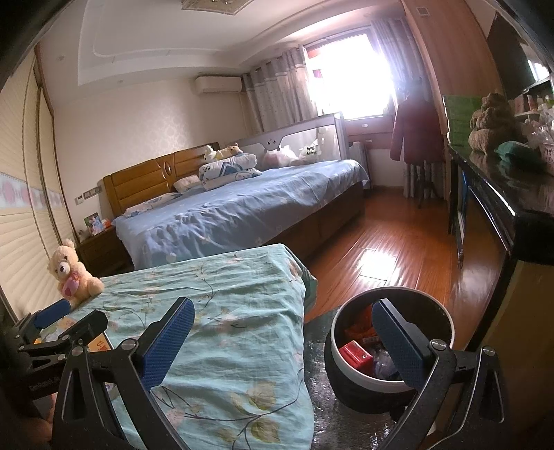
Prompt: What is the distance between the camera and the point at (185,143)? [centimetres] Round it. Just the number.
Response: 264

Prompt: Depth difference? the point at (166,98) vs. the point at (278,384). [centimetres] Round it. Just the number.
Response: 205

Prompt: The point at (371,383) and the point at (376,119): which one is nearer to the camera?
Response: point at (371,383)

